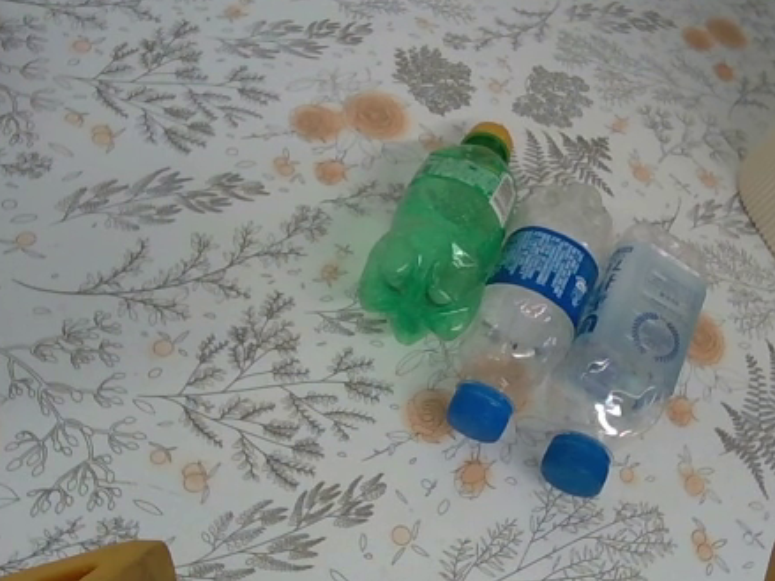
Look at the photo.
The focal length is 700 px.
If you read the photo like a line of Hebrew text, does the blue-label bottle at 528,304 come after or before the middle?
before
If a curtain were drawn across the photo starting from the left edge, would the blue-label bottle at 528,304 be hidden before the centre is?
no
